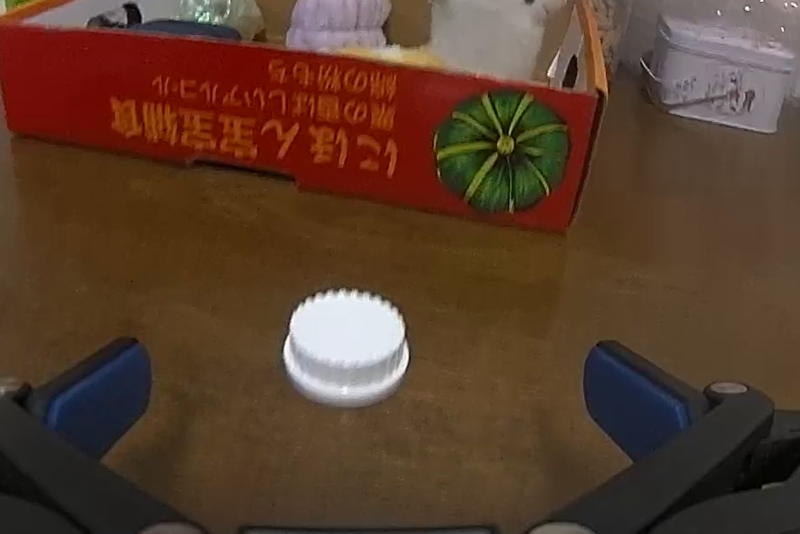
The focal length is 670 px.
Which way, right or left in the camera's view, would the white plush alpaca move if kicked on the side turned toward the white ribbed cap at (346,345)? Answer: Right.
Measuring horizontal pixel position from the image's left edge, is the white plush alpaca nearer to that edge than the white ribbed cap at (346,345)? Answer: No.
